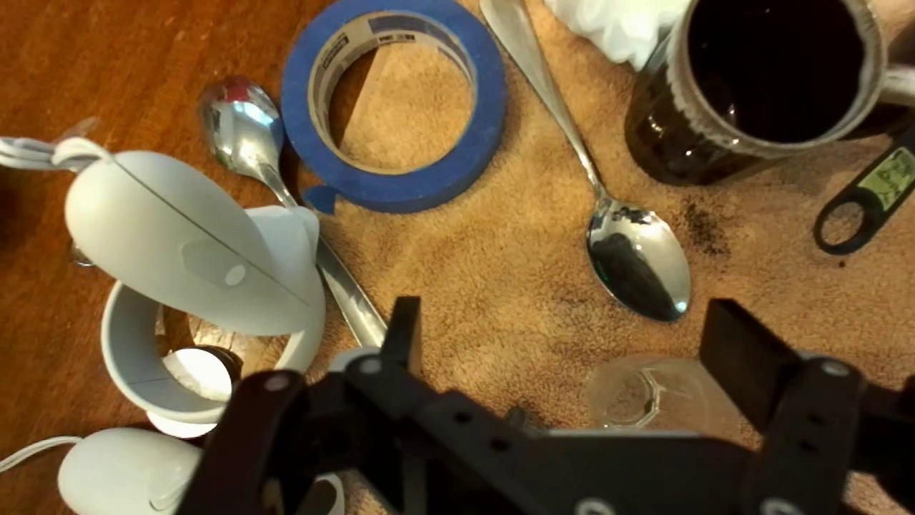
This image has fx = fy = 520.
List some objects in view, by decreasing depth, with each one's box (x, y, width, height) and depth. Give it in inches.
- metal spoon: [198, 76, 189, 271]; 10.5 in
- brown towel: [322, 0, 593, 428]; 10.4 in
- blue tape roll: [281, 0, 226, 213]; 10.2 in
- metal spoon: [480, 0, 211, 321]; 9.9 in
- glass coffee mug: [625, 0, 290, 185]; 9.6 in
- black measuring spoon: [813, 125, 102, 130]; 9.2 in
- white computer mouse: [58, 428, 144, 87]; 9.1 in
- white computer mouse: [65, 140, 258, 195]; 6.0 in

